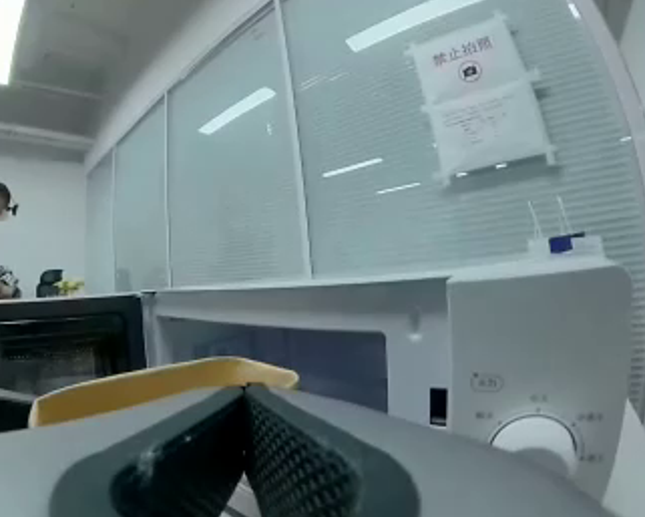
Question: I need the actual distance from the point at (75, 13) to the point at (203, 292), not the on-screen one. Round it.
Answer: ~3.4 meters

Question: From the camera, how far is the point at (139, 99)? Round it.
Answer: ~2.0 meters

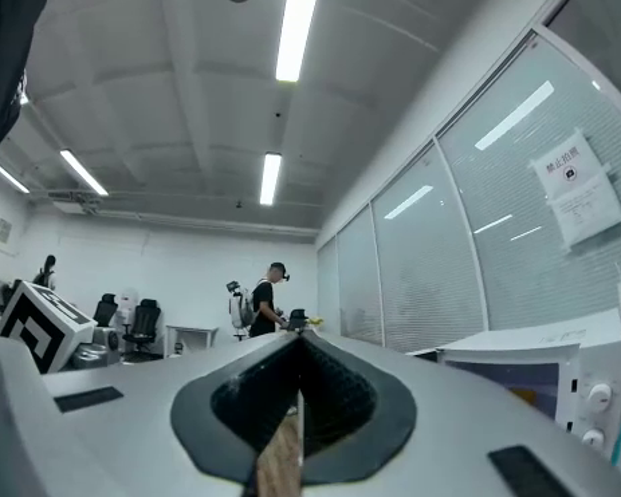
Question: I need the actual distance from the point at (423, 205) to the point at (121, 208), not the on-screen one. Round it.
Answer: ~5.4 meters

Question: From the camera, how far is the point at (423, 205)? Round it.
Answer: ~1.5 meters

